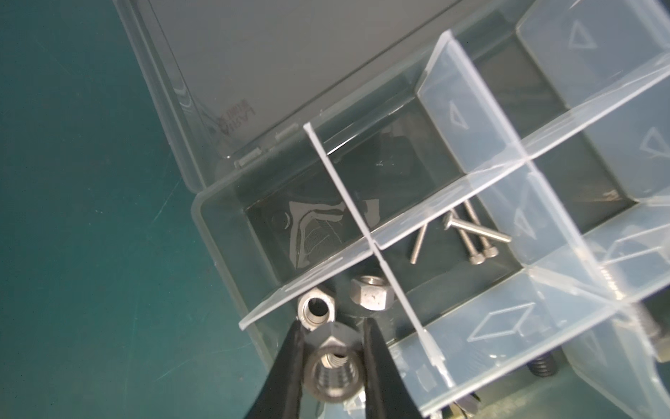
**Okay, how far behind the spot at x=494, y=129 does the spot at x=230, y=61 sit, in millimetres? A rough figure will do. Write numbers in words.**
Sixty-one millimetres

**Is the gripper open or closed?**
The gripper is closed around a metal nut.

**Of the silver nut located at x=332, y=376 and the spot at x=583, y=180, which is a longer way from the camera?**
The spot at x=583, y=180

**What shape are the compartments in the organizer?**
Roughly rectangular

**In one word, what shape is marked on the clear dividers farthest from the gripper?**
Triangle

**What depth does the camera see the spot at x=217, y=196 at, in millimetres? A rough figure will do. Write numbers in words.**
One hundred thirty-three millimetres

